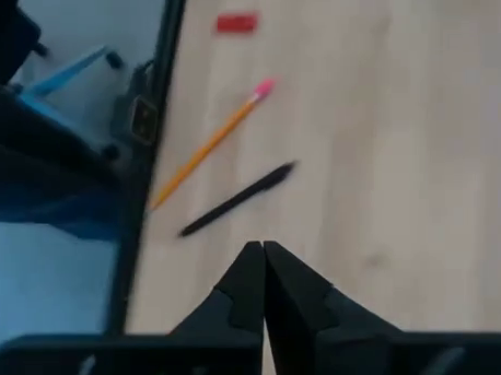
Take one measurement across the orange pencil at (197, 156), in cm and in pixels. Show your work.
Real size ~ 19.6 cm
Edges: (151, 205), (272, 80)
Apparent size = sqrt((272 - 151)**2 + (205 - 80)**2) = 174 px
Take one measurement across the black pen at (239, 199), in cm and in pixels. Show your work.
Real size ~ 14.2 cm
Edges: (182, 237), (293, 165)
Apparent size = sqrt((293 - 182)**2 + (237 - 165)**2) = 132 px
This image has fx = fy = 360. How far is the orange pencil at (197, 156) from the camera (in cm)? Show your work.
Depth = focal length * real size / apparent size = 360 * 19.6 / 174 = 40.6 cm
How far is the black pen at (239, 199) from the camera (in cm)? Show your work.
Depth = focal length * real size / apparent size = 360 * 14.2 / 132 = 38.7 cm
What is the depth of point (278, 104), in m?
0.389
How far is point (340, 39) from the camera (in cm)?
38.6
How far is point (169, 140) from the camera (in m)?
0.413
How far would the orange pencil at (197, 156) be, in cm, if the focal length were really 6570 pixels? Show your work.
Depth = focal length * real size / apparent size = 6570 * 19.6 / 174 = 740.1 cm
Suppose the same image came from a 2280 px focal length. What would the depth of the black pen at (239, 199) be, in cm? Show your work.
Depth = focal length * real size / apparent size = 2280 * 14.2 / 132 = 245.3 cm
